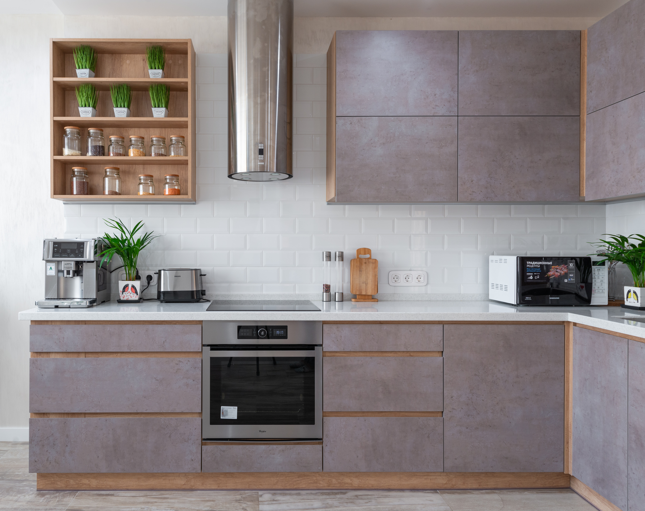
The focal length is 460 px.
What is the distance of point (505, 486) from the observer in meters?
2.29

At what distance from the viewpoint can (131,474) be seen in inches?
88.9

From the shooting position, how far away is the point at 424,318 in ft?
7.22

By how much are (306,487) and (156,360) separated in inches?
38.1

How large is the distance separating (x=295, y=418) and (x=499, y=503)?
3.43 feet

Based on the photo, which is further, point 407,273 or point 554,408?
point 407,273

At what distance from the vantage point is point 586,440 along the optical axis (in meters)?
2.10

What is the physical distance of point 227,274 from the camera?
2.81 m

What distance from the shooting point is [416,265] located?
2.84m

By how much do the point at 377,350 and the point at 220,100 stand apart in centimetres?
176

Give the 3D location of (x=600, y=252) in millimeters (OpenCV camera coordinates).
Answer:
(1719, -21, 2830)

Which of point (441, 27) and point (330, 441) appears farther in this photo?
point (441, 27)

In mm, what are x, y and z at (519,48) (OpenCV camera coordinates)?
(1050, -1099, 2436)

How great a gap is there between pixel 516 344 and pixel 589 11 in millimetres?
2101

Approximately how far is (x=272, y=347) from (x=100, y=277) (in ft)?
3.58

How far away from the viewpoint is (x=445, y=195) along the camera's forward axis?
8.05ft

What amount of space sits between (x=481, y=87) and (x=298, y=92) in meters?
1.06

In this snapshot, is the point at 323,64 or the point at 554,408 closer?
the point at 554,408

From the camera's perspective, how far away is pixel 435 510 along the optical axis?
2.11 meters

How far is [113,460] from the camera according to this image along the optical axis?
7.22 feet

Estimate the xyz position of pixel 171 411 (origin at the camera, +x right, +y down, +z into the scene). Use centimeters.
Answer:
(-73, 75, 221)
